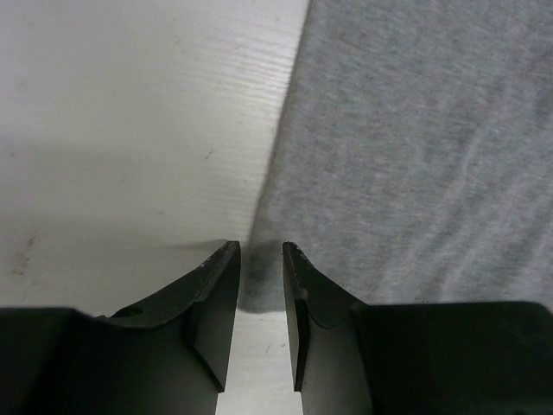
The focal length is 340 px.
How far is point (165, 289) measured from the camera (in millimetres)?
93

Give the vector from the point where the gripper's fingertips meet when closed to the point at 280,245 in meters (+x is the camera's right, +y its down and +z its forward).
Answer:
(0.010, -0.001, 0.009)

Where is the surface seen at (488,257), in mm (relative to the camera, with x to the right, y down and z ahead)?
(131, 27, 199)

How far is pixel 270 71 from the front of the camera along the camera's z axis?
14.1cm

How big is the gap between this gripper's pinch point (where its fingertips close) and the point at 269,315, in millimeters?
38

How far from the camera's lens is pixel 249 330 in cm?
16.5

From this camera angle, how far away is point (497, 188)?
0.189 metres

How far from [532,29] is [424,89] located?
0.230 ft

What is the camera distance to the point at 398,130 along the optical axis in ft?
0.537

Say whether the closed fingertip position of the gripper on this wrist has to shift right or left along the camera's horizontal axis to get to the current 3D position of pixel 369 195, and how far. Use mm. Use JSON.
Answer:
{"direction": "right", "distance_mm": 54}

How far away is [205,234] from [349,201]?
7.1 cm

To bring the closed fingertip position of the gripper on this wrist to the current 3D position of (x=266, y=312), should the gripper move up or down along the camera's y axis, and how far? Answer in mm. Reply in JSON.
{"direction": "down", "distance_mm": 33}

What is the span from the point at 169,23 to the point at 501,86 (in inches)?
6.57

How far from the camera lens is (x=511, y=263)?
0.676 ft

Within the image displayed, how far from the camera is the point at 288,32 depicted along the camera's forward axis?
140 millimetres

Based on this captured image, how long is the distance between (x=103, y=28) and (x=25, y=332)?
0.124 meters

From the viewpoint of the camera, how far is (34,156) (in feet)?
0.406

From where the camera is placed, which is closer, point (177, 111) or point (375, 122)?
point (177, 111)

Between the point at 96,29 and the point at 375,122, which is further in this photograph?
the point at 375,122

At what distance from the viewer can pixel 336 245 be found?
0.168 m

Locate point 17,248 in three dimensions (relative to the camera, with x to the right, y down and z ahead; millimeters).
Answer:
(-97, 14, 128)

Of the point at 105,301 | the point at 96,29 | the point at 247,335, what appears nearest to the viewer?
the point at 96,29

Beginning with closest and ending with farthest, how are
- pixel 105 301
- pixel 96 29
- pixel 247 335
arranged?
pixel 96 29, pixel 105 301, pixel 247 335

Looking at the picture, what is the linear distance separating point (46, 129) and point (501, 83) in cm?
21.3

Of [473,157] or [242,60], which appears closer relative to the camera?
[242,60]

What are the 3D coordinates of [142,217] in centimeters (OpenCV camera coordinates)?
(-5.3, 0.2, 13.9)

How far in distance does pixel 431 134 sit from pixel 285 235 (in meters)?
0.090
